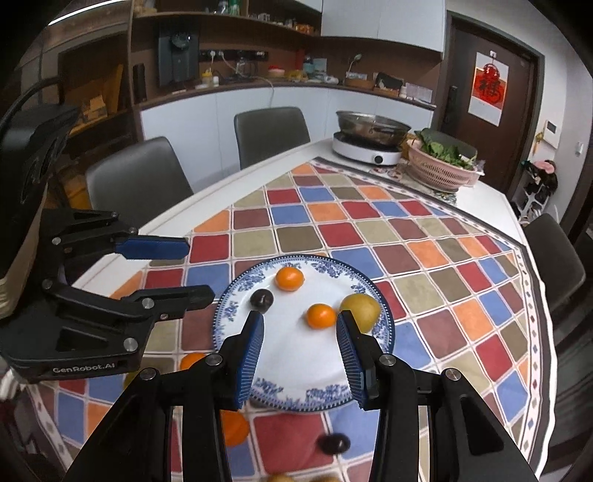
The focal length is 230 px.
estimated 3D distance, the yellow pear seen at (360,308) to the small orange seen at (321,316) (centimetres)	4.5
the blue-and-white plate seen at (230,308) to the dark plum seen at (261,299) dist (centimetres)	4.3
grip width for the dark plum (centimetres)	3.1
